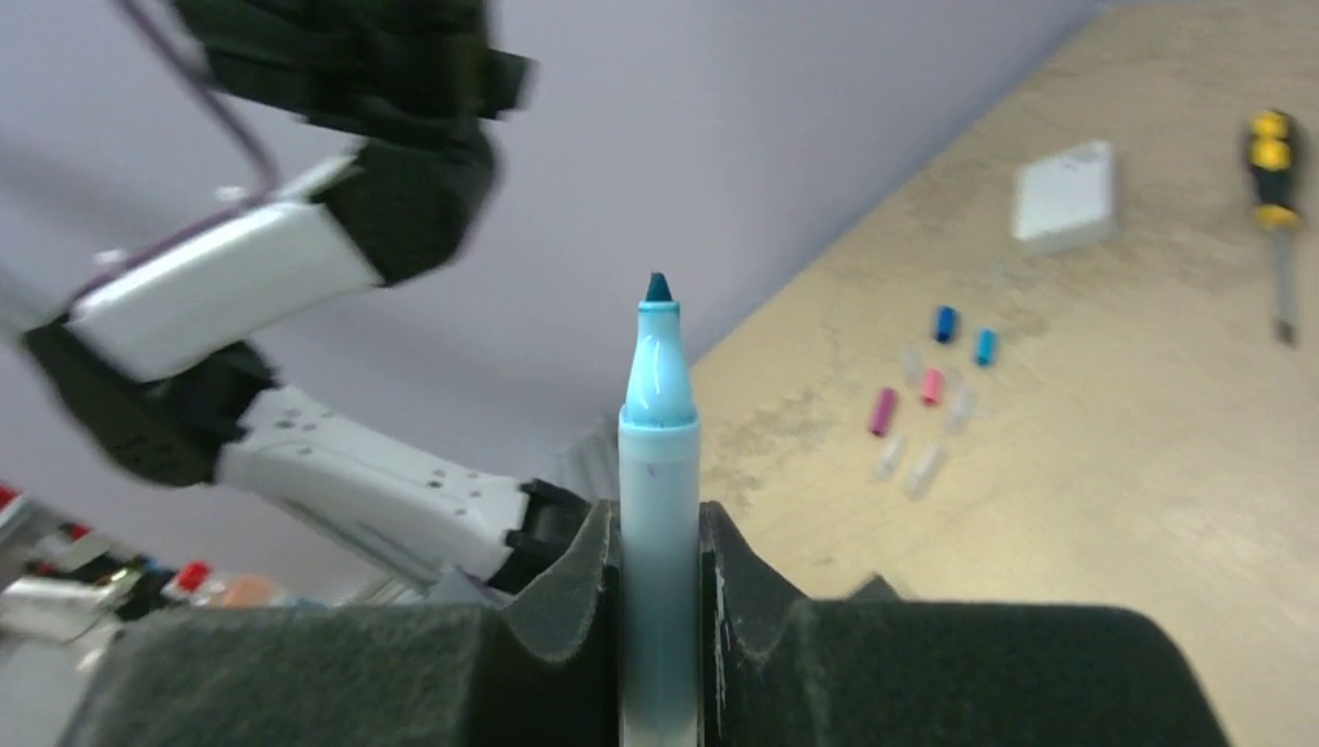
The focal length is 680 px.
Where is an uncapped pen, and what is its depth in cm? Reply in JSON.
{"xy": [658, 436], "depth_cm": 11.1}
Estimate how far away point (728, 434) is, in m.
0.667
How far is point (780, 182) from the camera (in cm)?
74.4
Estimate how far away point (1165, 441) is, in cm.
39.9
